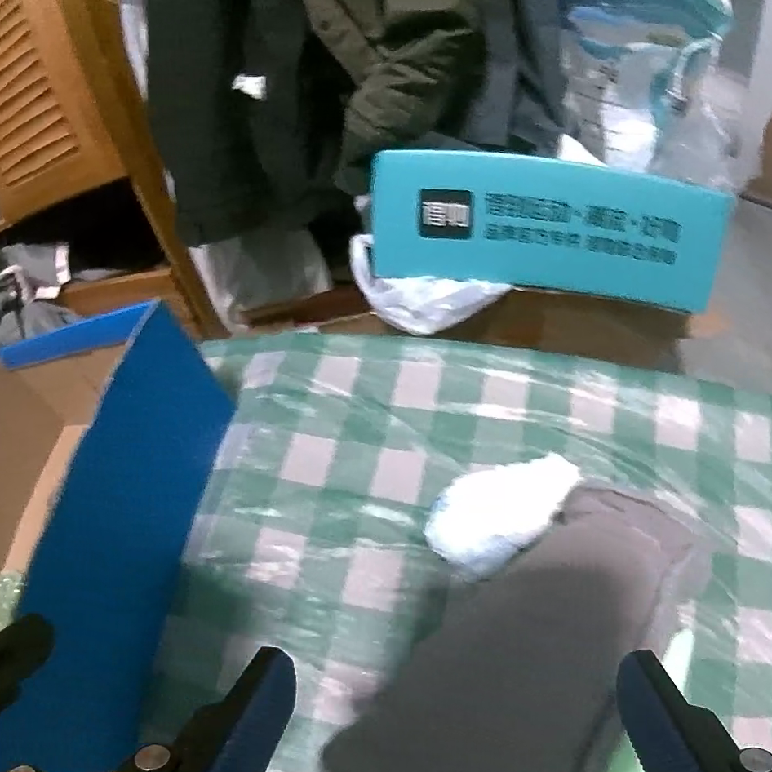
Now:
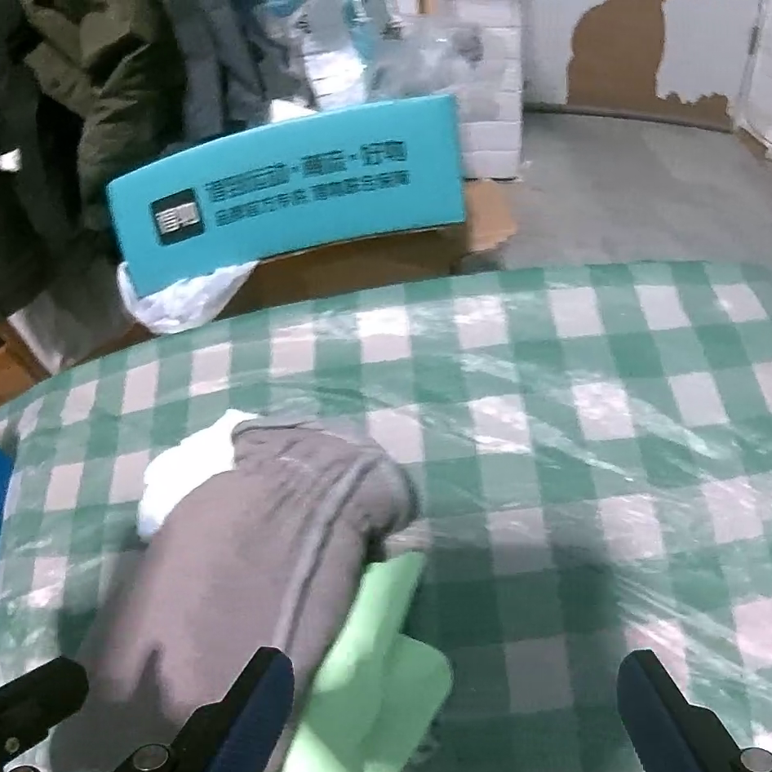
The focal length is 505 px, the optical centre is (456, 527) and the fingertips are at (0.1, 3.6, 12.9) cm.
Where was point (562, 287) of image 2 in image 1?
out of view
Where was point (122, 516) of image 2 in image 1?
[386, 513]
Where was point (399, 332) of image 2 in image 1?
[689, 425]
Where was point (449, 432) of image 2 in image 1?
[719, 530]
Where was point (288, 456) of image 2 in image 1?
[640, 529]
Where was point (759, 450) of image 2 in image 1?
out of view
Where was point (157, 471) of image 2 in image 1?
[466, 490]
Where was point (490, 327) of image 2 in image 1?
[759, 445]
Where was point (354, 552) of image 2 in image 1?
[673, 625]
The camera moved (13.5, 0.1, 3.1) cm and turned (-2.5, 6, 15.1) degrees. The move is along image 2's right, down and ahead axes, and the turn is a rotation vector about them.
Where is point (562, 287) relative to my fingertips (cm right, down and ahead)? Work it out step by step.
In image 1: out of view, so can't triangulate
Estimated depth ≈ 29.0 cm
Right of the camera ≈ 6.7 cm
Down from the camera ≈ -15.2 cm
From the fingertips = (right, down, depth) - fingertips = (6.7, -15.2, 29.0) - (0.1, 3.6, 12.9) = (6.6, -18.8, 16.1) cm
Between the fingers? no
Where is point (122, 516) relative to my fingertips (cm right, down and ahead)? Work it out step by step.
In image 1: (386, 513)
Lens distortion: too large to triangulate
Estimated depth ≈ 26.8 cm
Right of the camera ≈ -21.1 cm
Down from the camera ≈ -0.7 cm
From the fingertips = (right, down, depth) - fingertips = (-21.1, -0.7, 26.8) - (0.1, 3.6, 12.9) = (-21.2, -4.3, 13.9) cm
Between the fingers? no
